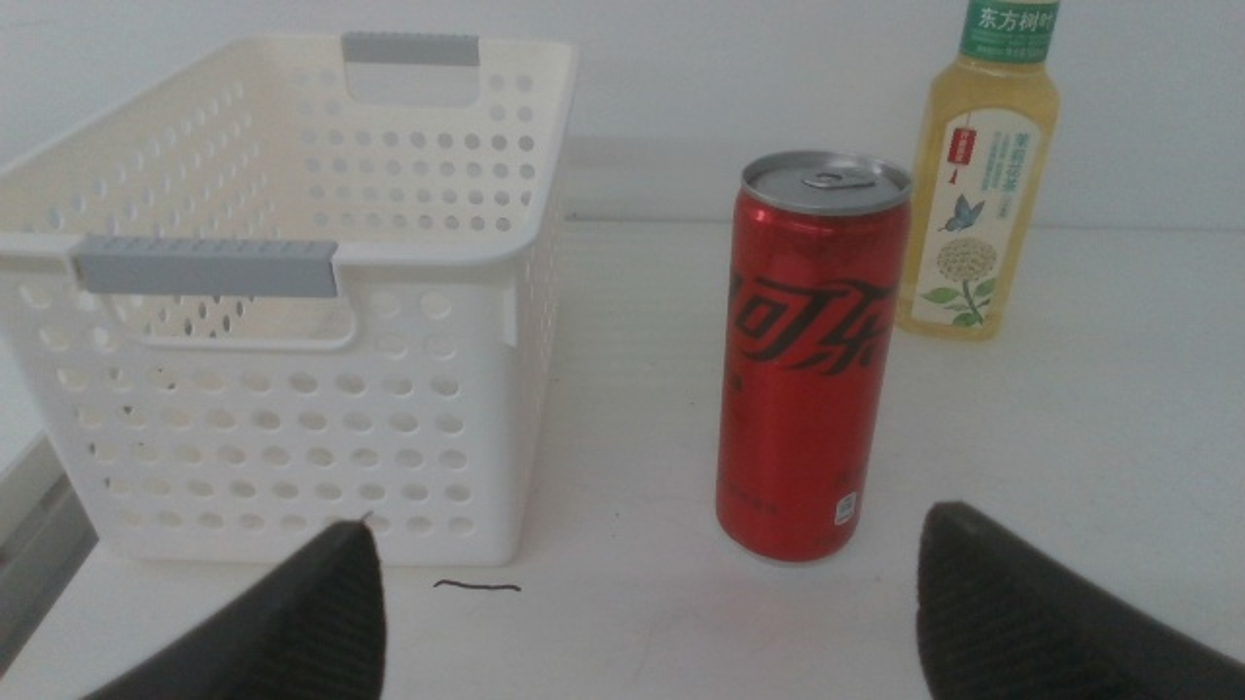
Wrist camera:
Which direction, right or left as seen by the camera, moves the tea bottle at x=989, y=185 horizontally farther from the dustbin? right
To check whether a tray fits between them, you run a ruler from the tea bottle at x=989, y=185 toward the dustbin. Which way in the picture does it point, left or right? left
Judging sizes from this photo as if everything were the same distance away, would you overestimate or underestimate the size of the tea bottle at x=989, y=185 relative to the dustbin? underestimate
